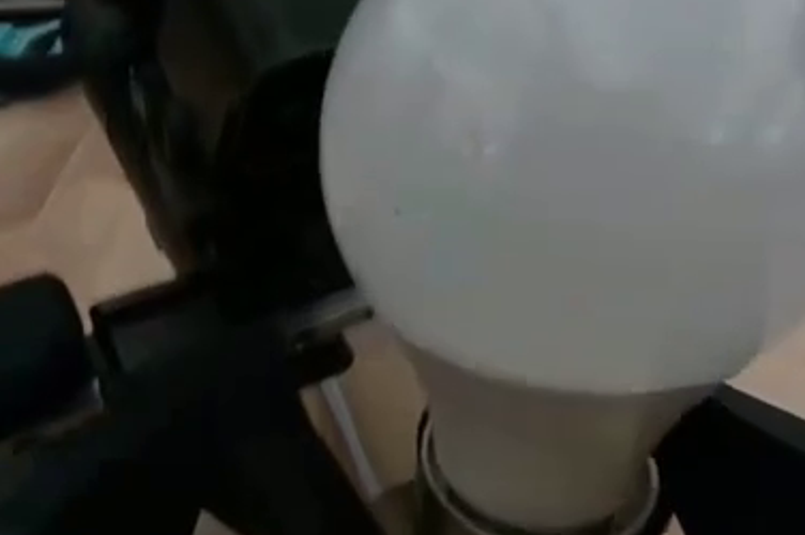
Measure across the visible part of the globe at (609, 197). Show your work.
Actual size ≈ 5.3 cm
Endpoints: (361, 3), (782, 333)
Apparent size = √((782 - 361)² + (333 - 3)²) = 535 px
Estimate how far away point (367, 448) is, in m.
0.21
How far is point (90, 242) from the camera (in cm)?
31.9
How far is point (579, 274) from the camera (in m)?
0.06
